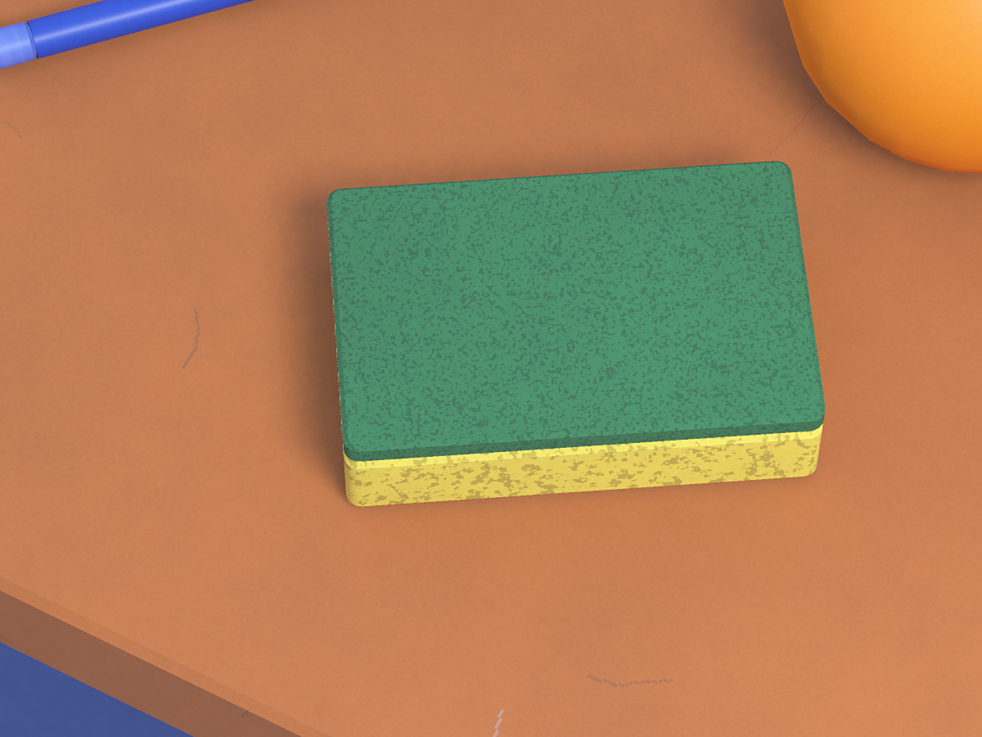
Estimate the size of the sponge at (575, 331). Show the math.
Physical size ≈ 9.7 cm
Endpoints: (337, 348), (812, 316)
Size in pixels = √((812 − 337)² + (348 − 316)²) = 476 px
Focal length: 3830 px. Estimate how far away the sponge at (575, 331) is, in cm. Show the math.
Depth = focal length × physical size ÷ size in pixels = 3830 × 9.7 ÷ 476 = 78.0 cm
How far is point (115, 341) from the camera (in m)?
0.806
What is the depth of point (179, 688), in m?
0.772
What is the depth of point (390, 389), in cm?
77.0
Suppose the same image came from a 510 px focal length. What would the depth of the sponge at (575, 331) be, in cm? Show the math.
Depth = focal length × physical size ÷ size in pixels = 510 × 9.7 ÷ 476 = 10.4 cm
